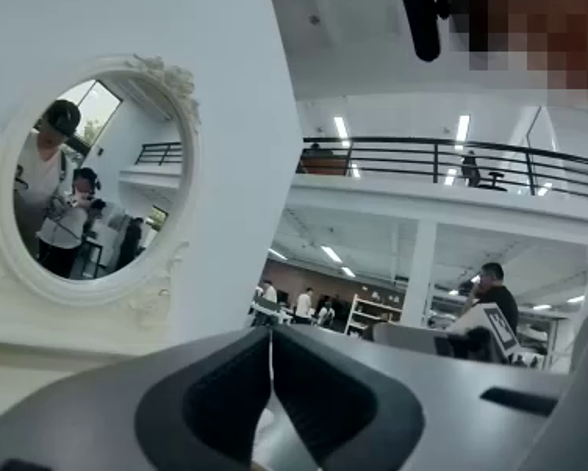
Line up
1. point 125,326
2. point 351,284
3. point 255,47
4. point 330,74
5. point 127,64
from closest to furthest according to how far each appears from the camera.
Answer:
point 127,64, point 125,326, point 255,47, point 330,74, point 351,284

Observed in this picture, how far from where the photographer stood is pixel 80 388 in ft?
0.154

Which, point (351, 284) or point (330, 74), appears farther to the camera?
point (351, 284)

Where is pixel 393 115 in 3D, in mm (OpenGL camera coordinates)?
(1797, 2084, -3740)

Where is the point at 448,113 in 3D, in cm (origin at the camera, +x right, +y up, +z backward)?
(261.4, 195.3, -330.8)

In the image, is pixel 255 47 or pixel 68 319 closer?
pixel 68 319

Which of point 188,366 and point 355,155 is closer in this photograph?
point 188,366

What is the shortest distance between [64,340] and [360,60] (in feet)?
14.320

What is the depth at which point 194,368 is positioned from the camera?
2.78 inches

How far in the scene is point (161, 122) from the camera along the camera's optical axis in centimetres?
60.0

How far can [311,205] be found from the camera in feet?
10.712

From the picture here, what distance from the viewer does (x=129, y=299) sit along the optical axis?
586 millimetres

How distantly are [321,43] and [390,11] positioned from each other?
1163 millimetres

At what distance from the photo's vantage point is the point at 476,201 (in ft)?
8.053

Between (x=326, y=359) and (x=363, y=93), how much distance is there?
443.5 centimetres

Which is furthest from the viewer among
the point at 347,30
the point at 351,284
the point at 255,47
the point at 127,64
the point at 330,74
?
the point at 351,284

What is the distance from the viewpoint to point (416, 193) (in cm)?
269.6

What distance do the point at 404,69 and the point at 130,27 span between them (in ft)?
12.943

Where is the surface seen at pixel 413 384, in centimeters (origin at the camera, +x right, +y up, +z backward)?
(3.6, -4.4, -6.2)

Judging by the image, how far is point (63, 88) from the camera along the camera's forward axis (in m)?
0.310

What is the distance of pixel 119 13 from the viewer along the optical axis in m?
0.347

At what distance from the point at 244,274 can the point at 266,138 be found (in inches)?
25.65

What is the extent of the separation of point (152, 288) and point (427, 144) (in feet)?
12.416
